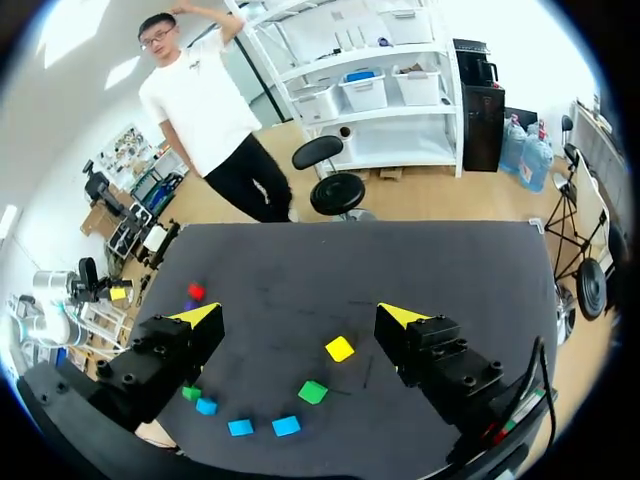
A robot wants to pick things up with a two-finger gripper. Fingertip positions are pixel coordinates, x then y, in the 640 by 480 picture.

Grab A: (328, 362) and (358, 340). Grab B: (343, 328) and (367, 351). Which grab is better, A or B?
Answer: A

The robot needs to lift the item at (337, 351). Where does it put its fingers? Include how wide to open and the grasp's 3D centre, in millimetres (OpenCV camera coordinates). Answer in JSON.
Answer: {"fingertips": [[329, 359], [355, 340]], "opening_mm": 53, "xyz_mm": [57, 189, 301]}

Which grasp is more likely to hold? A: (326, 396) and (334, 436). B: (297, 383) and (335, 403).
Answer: B

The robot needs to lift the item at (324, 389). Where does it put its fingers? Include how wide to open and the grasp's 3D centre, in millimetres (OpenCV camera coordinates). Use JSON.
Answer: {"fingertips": [[303, 383], [331, 399]], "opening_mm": 55, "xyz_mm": [16, 254, 268]}

